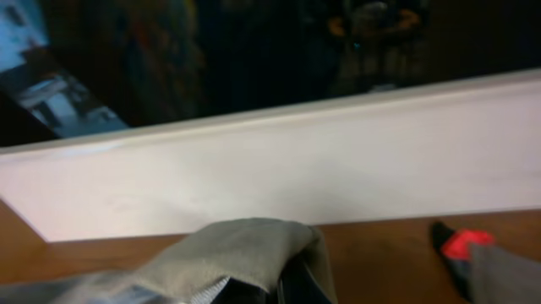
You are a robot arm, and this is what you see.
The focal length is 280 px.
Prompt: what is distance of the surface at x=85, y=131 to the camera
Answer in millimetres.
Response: ~750 millimetres

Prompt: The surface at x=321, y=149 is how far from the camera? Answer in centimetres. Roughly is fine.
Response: ~68 centimetres

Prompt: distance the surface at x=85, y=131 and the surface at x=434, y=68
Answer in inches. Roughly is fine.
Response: ~35 inches

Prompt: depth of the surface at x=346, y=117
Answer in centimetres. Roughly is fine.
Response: ~62 centimetres

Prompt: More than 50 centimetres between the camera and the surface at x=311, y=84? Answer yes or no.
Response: Yes

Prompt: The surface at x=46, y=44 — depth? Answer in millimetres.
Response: ~613 millimetres

